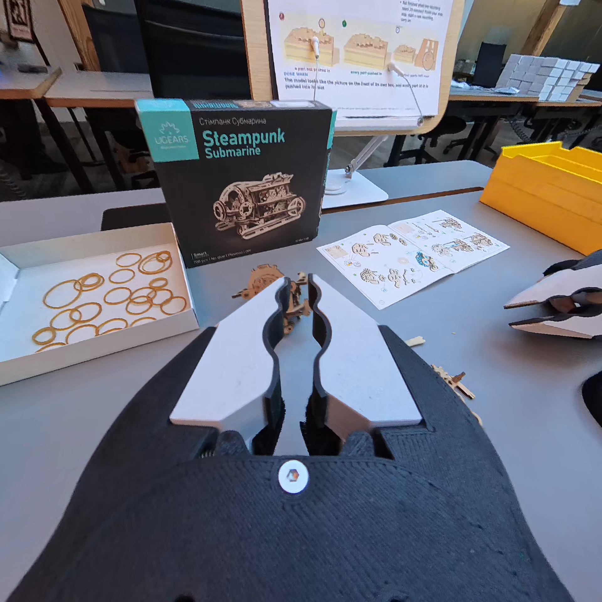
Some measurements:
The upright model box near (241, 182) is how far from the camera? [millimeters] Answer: 282
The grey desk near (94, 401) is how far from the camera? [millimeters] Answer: 209
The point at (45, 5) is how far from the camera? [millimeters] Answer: 2499
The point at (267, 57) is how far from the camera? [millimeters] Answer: 315
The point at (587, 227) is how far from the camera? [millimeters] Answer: 414
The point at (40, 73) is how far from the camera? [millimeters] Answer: 1266
